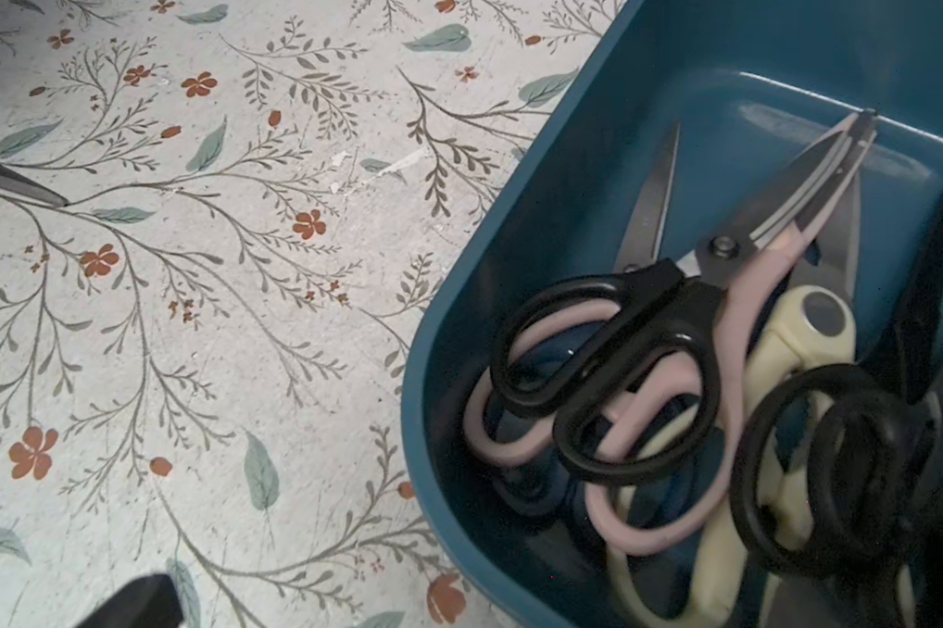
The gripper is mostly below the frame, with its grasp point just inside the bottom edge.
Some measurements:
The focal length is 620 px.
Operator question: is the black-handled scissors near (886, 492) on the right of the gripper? yes
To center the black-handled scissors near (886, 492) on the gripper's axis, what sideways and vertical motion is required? Shift 0.108 meters to the right and 0.039 meters down.
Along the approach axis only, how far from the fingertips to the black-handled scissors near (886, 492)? 0.061 meters or so.
